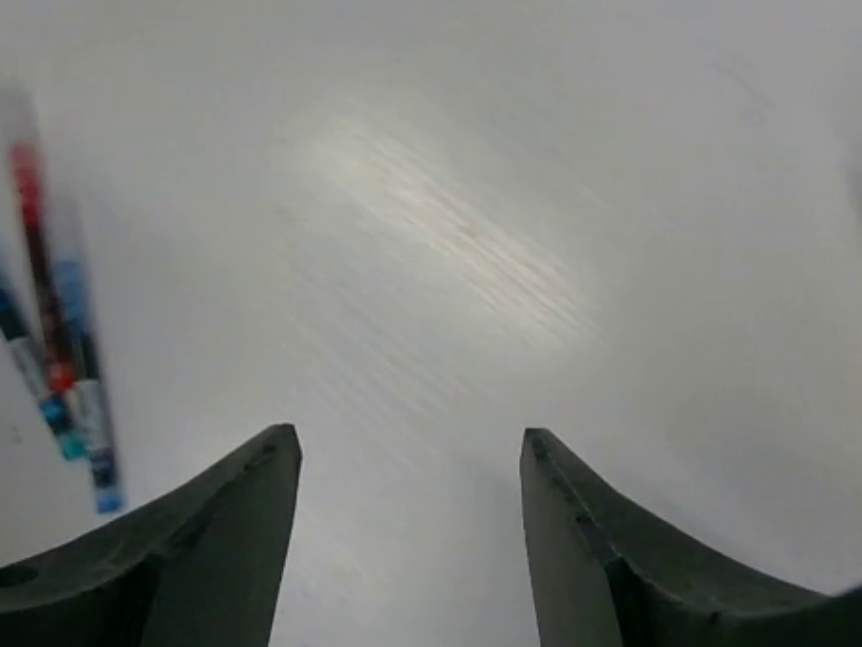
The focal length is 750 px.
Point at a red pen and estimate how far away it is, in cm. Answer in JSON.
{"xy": [14, 107], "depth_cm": 34.1}
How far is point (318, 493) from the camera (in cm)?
30.1
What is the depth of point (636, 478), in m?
0.27
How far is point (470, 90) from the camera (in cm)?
29.5
